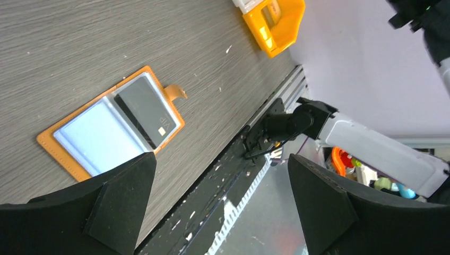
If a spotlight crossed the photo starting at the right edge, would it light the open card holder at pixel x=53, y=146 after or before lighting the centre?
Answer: after
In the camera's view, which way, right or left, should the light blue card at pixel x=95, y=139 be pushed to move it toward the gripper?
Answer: right
